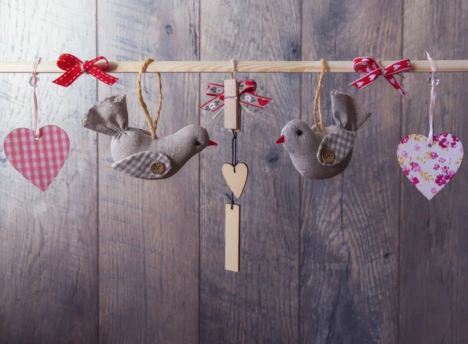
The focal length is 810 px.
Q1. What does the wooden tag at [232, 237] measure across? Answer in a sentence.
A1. My estimate is 17 mm.

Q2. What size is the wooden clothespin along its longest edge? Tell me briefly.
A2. Maybe 56 mm.

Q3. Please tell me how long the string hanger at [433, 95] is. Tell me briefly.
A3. around 103 mm

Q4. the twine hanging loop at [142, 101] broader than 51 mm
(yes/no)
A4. no

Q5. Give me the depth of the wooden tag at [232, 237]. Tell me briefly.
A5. Maybe 920 mm.

